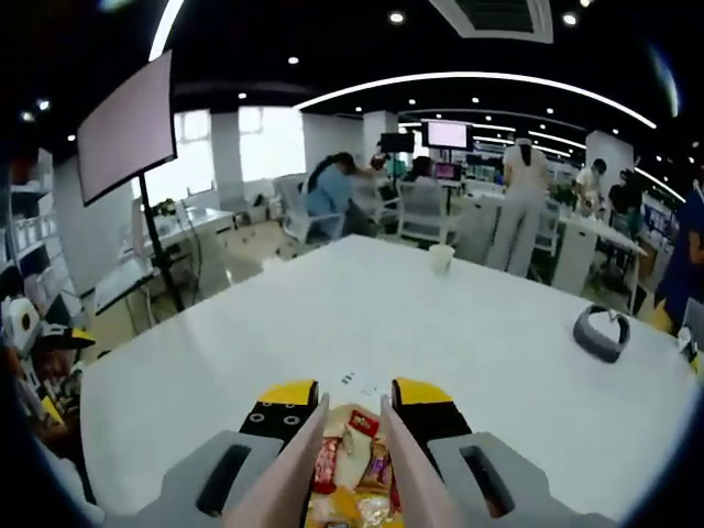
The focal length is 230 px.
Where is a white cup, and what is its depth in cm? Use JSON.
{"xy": [441, 259], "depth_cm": 63.8}
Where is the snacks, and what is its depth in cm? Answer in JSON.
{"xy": [375, 466], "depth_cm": 20.7}
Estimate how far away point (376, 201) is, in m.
2.17
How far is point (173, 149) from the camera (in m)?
0.39
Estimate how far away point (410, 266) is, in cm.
72.4
